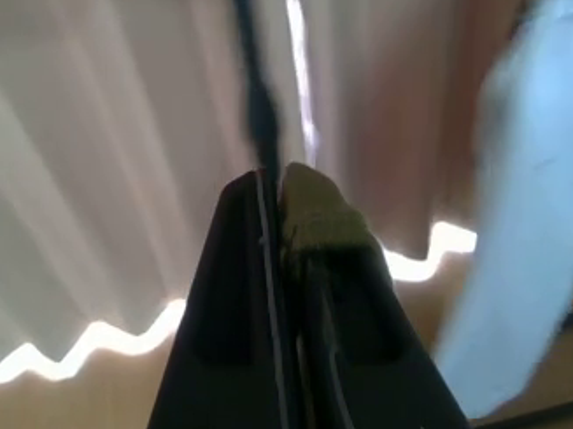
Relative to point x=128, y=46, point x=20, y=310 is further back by 0.40 meters.
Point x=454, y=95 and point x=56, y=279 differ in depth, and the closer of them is point x=454, y=95.
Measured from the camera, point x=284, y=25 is 0.77 meters away.
